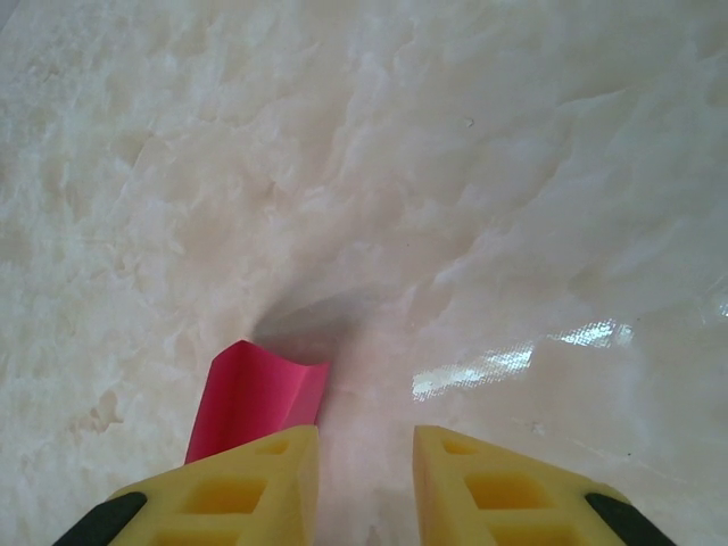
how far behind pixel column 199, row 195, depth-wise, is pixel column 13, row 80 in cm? ~16.2 cm.
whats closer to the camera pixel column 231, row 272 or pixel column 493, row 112 Pixel column 493, row 112.
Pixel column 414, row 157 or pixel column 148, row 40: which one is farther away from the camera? Pixel column 148, row 40.
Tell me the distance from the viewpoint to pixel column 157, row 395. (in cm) ~29.8 cm.
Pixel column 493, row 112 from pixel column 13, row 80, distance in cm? ~50.1 cm.
